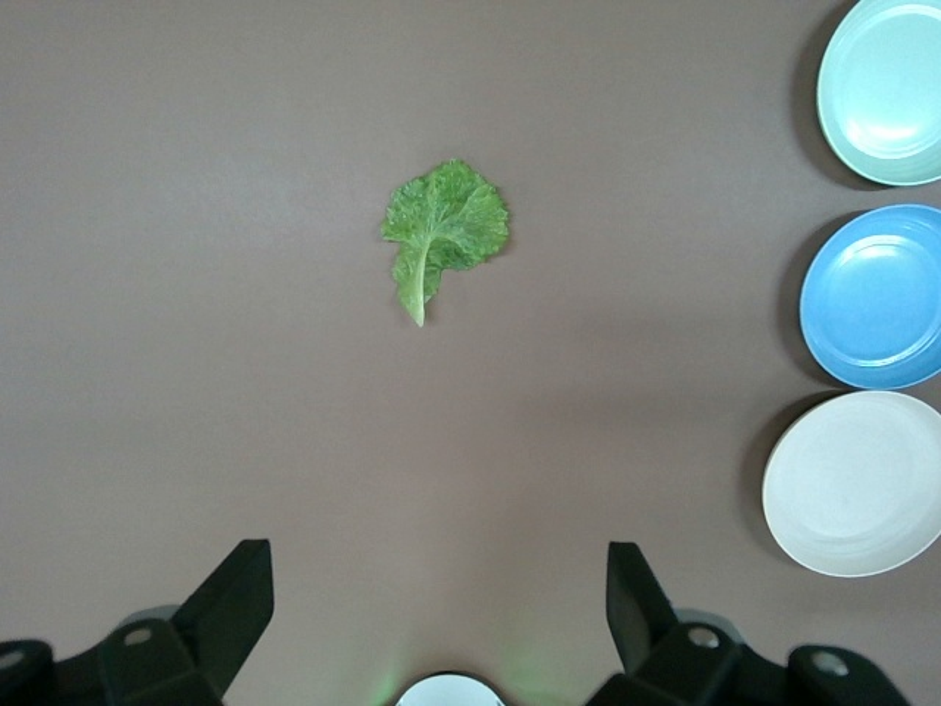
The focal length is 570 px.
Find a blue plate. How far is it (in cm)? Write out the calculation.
Position in the image: (871, 294)
Opposite edges: (870, 212), (870, 389)
Apparent size = 389 - 212 = 177 px
Real size ~ 19.0 cm
Distance from the camera = focal length * real size / apparent size = 570 * 19.0 / 177 = 61.2 cm
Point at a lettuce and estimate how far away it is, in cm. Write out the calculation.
Position in the image: (446, 219)
Opposite edges: (393, 272), (487, 182)
Apparent size = sqrt((487 - 393)**2 + (272 - 182)**2) = 130 px
Real size ~ 13.8 cm
Distance from the camera = focal length * real size / apparent size = 570 * 13.8 / 130 = 60.5 cm
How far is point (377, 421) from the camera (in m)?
0.652
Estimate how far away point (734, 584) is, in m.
0.693
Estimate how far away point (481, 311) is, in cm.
62.8
